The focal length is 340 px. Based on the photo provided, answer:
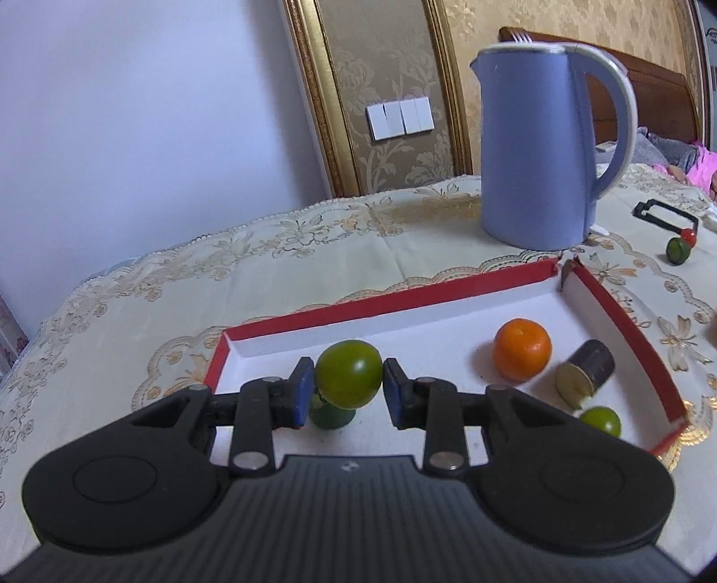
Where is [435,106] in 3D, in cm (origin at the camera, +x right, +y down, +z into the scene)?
(22.8, -46.8, 78.0)

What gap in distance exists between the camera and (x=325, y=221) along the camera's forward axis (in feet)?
1.74

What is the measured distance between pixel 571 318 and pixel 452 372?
0.396 feet

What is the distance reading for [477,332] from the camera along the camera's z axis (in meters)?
0.26

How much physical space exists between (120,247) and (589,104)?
42.61 inches

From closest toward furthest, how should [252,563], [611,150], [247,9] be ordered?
1. [252,563]
2. [247,9]
3. [611,150]

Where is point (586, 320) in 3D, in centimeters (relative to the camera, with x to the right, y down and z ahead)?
(20.1, 3.1, 23.0)

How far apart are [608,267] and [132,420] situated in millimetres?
405

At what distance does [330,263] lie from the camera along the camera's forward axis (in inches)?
16.14

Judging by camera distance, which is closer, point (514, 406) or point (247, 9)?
point (514, 406)

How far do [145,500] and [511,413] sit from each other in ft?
0.28

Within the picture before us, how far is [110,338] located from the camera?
14.79 inches

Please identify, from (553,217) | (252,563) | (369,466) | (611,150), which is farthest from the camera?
(611,150)

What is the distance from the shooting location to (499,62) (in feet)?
0.87

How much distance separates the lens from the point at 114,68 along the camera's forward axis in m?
0.58

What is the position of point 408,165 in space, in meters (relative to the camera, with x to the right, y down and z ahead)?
(0.159, -0.315, 0.844)

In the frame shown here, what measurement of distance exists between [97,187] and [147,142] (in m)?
0.20

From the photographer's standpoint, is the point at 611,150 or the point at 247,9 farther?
the point at 611,150

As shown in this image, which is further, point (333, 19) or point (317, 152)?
point (317, 152)

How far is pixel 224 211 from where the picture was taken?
2.818 ft

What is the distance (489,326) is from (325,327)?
13.7cm

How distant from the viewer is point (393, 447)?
0.636 ft

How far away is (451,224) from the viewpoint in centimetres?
43.3
